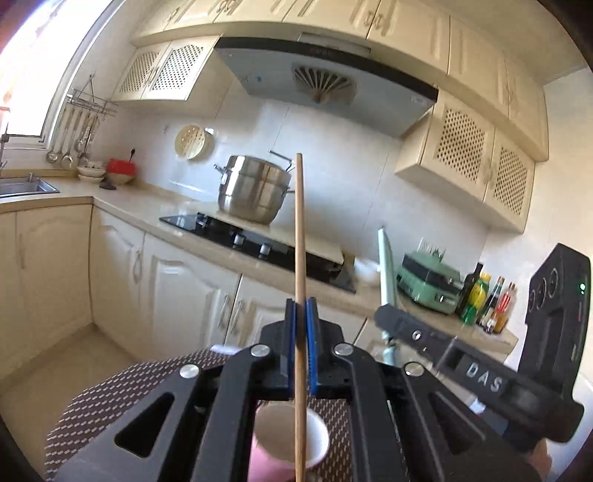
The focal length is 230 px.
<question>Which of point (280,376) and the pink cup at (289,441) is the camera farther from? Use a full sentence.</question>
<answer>Out of point (280,376) and the pink cup at (289,441), the one further from the camera is the pink cup at (289,441).</answer>
